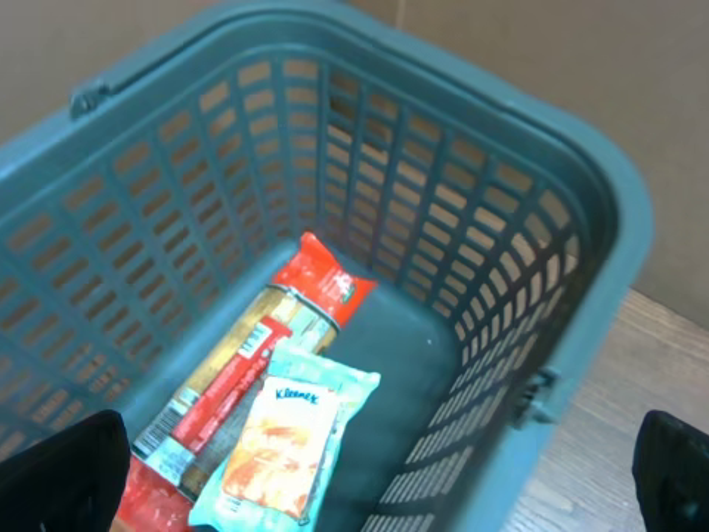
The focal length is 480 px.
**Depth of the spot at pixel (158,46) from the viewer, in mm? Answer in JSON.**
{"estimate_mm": 296}

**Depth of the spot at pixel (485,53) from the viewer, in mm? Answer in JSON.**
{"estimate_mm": 483}

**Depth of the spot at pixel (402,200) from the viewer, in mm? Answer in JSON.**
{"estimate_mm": 393}

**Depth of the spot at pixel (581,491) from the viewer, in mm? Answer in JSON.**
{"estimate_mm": 437}

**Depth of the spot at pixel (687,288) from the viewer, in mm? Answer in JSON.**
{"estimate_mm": 513}

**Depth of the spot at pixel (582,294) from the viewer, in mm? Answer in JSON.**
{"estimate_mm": 223}

